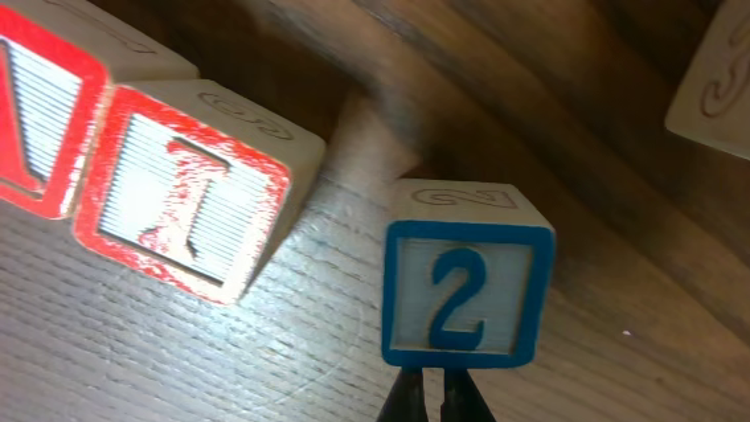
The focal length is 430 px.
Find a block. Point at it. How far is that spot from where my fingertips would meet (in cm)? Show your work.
Where the fingertips would meet: pixel (418, 393), depth ≈ 9.5 cm
Block: pixel (471, 237), depth ≈ 7.3 cm
Ahead = object depth - fingertip depth = 7.3 - 9.5 = -2.2 cm
Right of the fingertips ≈ 0.9 cm
Down from the fingertips ≈ -3.5 cm
Distance = sqrt(ahead^2 + right^2 + down^2) = sqrt((-2.2)^2 + 0.9^2 + (-3.5)^2) = 4.2 cm
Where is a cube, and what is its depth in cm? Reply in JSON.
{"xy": [72, 50], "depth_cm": 6.2}
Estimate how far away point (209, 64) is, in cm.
9.0
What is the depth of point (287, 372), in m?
0.118
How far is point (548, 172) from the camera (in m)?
0.100
